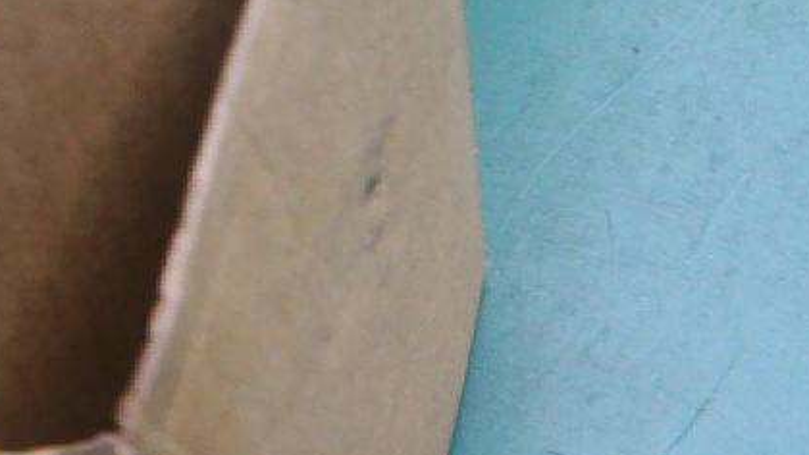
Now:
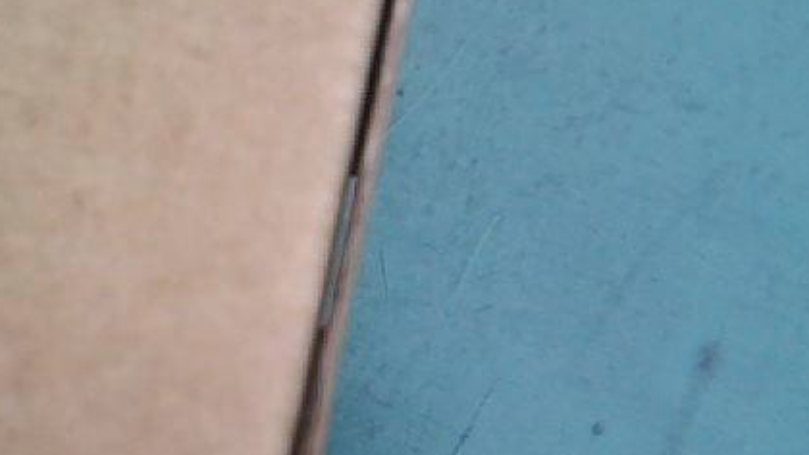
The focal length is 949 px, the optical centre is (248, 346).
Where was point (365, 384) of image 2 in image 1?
[584, 348]
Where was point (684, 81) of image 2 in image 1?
out of view
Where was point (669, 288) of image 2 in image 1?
out of view
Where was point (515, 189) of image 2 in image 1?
[769, 147]
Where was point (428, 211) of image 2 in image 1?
[665, 169]
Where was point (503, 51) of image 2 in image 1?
[757, 8]
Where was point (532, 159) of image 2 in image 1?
[790, 116]
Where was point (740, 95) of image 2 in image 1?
out of view
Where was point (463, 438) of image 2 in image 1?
[700, 412]
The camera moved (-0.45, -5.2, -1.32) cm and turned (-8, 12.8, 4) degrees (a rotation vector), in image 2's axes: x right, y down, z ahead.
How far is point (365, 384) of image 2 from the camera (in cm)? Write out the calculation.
Match in image 1: (584, 348)
Lens distortion: small
Corrected for the turn = (584, 348) rotated by (8, -12.8, -4) degrees = (356, 202)
Shift in y = 202 - 384 = -182 px
Pixels from centre = 202 - 346 = -144 px
Depth = (focal length * move down - pixels from centre * move ahead) / shift = (949 * (-5.2) - (-144) * (-1.32)) / (-182) = (-4934.8 - 190.08) / (-182) = -5124.88 / (-182) = 28.2 cm
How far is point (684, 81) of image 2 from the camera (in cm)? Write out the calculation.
Match in image 1: out of view, so can't triangulate
Depth ≈ 29.0 cm
